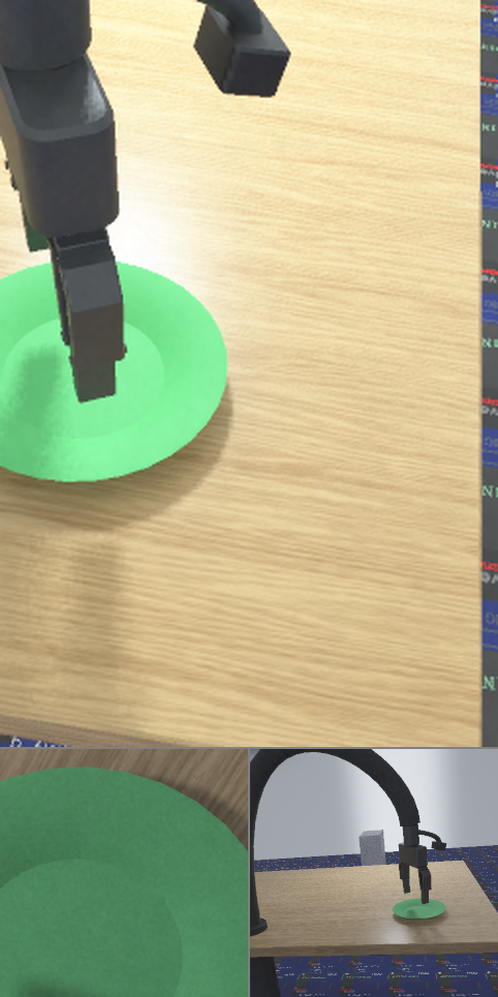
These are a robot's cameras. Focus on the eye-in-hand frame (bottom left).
[INFO] the plate at (74, 938) depth: 0.181 m
[INFO] the surface at (145, 784) depth from viewpoint: 0.160 m
[INFO] camera-to-surface at (52, 892) distance: 0.176 m
[INFO] range to the surface at (28, 916): 0.177 m
[INFO] the surface at (26, 925) observed depth: 0.178 m
[INFO] the surface at (144, 852) z-depth: 0.172 m
[INFO] the surface at (243, 838) distance to camera: 0.186 m
